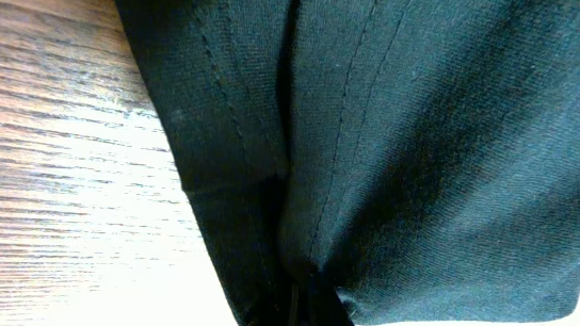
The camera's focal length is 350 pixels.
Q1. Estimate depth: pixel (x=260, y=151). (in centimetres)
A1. approx. 8.5 cm

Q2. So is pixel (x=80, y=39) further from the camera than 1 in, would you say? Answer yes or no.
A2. yes

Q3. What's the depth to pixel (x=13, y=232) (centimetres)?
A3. approx. 9.4 cm

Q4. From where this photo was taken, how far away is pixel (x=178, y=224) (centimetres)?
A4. approx. 10.2 cm

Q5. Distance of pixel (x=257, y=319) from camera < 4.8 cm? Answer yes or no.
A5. no

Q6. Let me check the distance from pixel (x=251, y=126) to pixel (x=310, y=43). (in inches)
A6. approx. 0.9 in

